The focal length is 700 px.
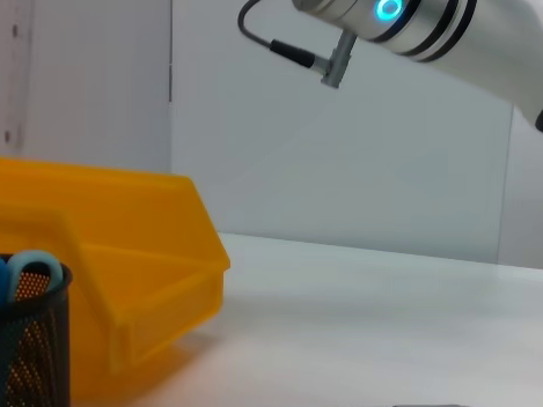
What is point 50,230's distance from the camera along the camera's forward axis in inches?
15.59

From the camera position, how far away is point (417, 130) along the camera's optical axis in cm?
77.8

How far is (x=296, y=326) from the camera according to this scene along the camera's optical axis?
55.6 cm

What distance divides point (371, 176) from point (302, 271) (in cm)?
15.8

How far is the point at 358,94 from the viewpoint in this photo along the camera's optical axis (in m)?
0.79

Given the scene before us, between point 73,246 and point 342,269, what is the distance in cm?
38.0

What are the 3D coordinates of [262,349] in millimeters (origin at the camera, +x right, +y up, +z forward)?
(-7, -106, 509)

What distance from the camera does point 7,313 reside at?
11.28 inches

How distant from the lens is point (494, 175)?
0.76m

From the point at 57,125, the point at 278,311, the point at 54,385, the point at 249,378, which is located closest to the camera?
the point at 54,385

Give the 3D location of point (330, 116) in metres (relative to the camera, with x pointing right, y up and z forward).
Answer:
(0.068, 0.101, 0.807)

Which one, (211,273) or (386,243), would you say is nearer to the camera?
(211,273)

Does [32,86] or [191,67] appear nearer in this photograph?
[32,86]

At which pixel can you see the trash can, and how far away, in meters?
(104, 250), 0.536 meters

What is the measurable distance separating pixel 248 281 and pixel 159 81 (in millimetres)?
295

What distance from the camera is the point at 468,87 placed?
29.67 inches

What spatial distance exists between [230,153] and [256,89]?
0.273 feet

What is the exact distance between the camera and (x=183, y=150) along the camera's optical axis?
0.87m
